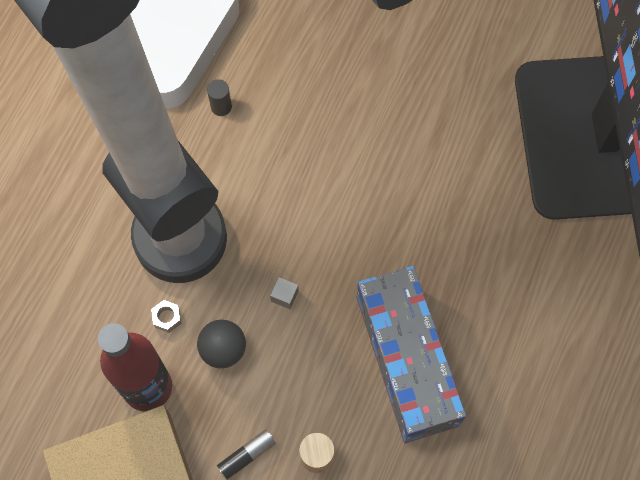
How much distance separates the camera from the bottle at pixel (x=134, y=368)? About 1.17 meters
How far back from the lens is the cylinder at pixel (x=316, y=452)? About 1.26 meters
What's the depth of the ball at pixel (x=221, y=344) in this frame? About 1.29 meters
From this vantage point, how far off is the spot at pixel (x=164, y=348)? About 1.35 meters
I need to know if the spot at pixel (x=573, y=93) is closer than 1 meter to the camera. No
